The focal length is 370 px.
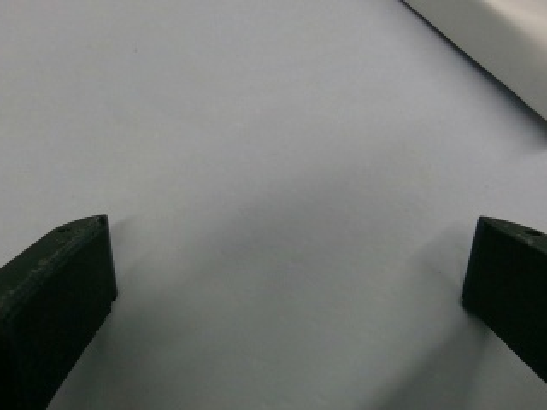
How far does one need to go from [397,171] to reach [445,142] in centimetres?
2.0

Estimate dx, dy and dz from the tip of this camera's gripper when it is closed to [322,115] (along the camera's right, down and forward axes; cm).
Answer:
(1.2, -3.8, 1.2)

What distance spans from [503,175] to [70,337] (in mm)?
124

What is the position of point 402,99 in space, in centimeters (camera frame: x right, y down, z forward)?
(4.4, -3.6, 12.9)

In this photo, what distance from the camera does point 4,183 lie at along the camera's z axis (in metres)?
0.110

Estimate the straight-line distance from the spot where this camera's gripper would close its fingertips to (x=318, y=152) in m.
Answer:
0.027

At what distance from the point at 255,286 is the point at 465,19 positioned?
0.372 feet

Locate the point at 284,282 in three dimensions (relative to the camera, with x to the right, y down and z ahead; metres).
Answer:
(0.003, 0.021, 0.100)

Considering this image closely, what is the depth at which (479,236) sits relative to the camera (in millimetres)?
81

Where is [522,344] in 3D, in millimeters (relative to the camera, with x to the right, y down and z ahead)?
(47, 26, 72)

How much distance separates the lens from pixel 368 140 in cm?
12.1

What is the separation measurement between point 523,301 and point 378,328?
35 mm

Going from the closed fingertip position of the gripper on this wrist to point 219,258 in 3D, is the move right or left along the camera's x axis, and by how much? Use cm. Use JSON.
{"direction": "left", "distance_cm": 1.9}

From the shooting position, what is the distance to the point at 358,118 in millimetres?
125

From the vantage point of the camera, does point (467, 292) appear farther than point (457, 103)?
No

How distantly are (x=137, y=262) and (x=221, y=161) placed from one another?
39 millimetres

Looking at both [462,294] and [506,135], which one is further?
[506,135]

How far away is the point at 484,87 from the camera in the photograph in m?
0.133

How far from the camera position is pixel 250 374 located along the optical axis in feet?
0.296

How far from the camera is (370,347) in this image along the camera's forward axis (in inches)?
3.69

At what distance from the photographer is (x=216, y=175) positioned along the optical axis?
0.114 m

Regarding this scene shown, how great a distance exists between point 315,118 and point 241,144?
0.026 m

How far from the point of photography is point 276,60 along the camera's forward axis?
5.35 inches

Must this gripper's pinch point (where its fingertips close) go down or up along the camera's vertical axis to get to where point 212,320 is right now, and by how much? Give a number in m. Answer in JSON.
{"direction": "down", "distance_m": 0.022}

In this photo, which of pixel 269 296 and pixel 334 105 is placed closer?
pixel 269 296
